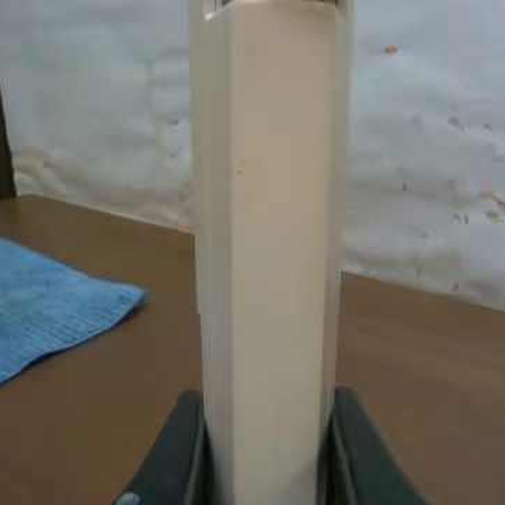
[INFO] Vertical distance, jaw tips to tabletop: 16.8 centimeters
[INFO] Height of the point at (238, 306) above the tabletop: 20.2 centimeters
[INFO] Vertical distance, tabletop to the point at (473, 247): 5.8 centimeters
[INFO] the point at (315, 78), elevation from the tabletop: 23.3 centimeters
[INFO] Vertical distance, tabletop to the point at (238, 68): 23.5 centimeters
